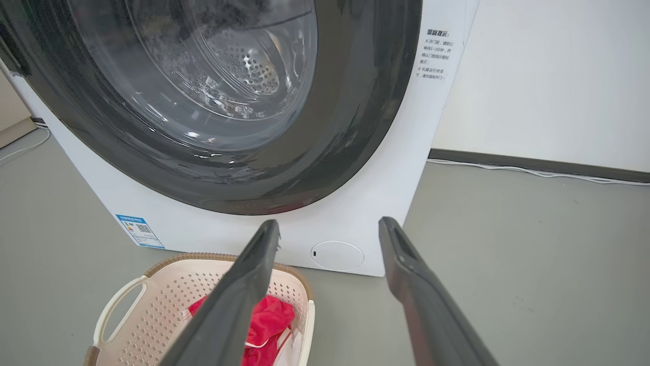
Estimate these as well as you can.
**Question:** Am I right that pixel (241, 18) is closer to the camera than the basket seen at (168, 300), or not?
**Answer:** Yes.

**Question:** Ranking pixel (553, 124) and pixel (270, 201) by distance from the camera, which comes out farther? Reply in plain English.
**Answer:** Of pixel (553, 124) and pixel (270, 201), the one with the larger depth is pixel (553, 124).

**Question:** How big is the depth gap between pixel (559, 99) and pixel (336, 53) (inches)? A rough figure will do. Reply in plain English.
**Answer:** Subtracting the depth of pixel (336, 53) from that of pixel (559, 99) gives 18 inches.

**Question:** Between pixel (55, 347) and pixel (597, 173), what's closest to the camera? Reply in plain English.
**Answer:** The nearer to the camera, of pixel (55, 347) and pixel (597, 173), is pixel (55, 347).

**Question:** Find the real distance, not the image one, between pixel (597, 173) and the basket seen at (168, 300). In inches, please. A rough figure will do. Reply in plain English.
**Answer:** The straight-line distance between pixel (597, 173) and the basket seen at (168, 300) is 52 inches.

